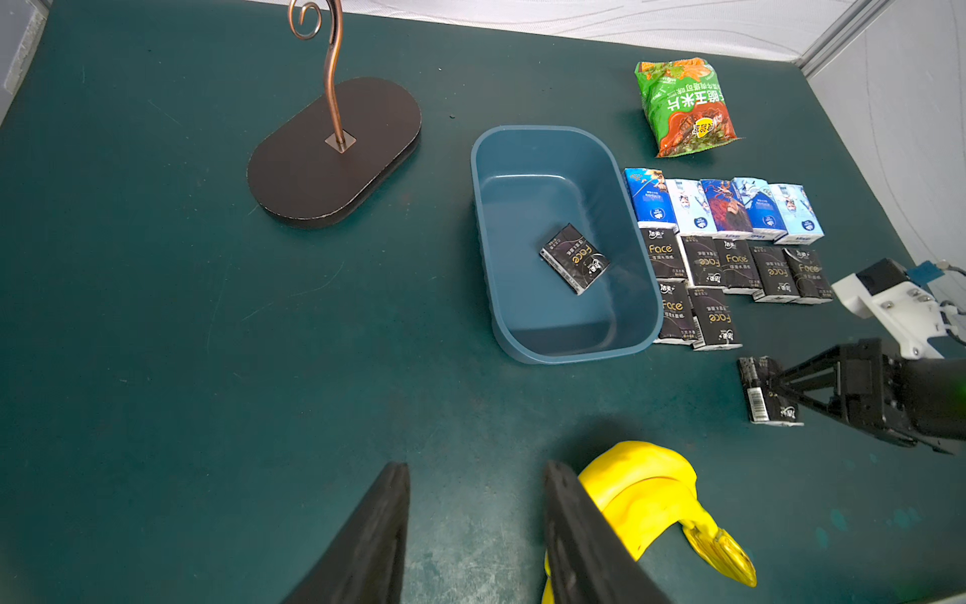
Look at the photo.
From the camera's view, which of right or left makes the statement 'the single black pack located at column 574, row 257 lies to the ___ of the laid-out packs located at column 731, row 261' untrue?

right

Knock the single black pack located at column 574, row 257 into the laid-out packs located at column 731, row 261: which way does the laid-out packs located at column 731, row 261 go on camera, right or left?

right

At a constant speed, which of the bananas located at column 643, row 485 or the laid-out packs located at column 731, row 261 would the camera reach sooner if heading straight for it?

the bananas

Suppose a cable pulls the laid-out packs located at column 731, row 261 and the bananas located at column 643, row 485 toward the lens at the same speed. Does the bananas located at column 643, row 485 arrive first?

yes

